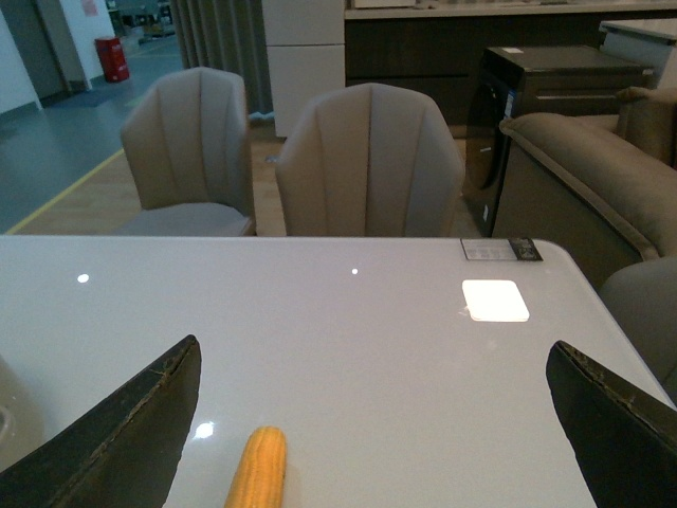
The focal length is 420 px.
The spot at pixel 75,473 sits 61 mm from the camera.
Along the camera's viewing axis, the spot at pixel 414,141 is 1020 mm out.
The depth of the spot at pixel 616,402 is 78 mm.
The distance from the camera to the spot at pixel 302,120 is 1012 mm.
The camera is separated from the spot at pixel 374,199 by 1071 mm.
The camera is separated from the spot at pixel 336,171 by 1040 mm.
